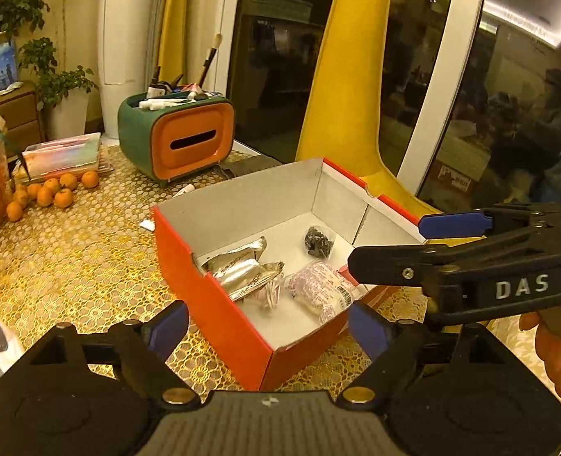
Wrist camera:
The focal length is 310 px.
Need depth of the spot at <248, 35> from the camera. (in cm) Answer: 154.0
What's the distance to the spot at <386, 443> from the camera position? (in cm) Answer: 4.4
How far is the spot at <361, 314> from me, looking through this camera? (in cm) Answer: 12.2
